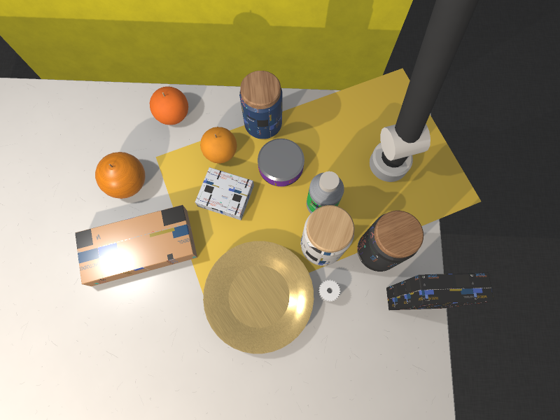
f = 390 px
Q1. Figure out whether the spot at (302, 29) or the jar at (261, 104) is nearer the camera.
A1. The jar at (261, 104).

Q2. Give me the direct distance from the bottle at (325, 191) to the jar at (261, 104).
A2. 178mm.

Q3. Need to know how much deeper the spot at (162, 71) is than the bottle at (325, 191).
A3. 648mm.

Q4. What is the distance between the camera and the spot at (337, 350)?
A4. 643mm.

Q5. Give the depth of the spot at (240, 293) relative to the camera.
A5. 665mm.

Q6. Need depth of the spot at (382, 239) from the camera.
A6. 560mm.

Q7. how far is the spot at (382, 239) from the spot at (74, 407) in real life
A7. 546mm.

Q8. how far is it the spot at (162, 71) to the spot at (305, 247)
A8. 915mm.

